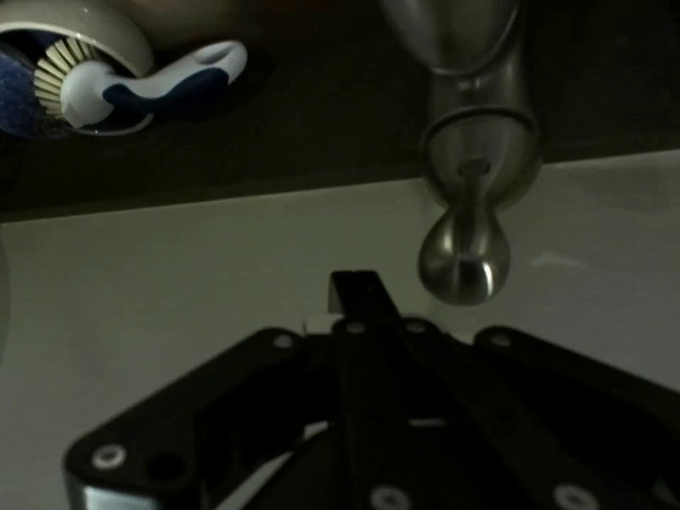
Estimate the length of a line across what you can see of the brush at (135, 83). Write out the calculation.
Actual span ≈ 14.0 cm
Opposite edges: (34, 82), (228, 85)
Span in the image = sqrt((228 - 34)^2 + (85 - 82)^2) = 194 px
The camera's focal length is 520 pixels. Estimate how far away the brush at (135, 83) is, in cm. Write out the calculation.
Distance from the camera = focal length * actual span / span in the image = 520 * 14.0 / 194 = 37.5 cm
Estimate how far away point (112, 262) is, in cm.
44.3
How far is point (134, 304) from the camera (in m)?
0.42
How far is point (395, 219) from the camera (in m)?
0.35
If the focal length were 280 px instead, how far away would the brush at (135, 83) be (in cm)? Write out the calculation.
Distance from the camera = focal length * actual span / span in the image = 280 * 14.0 / 194 = 20.2 cm
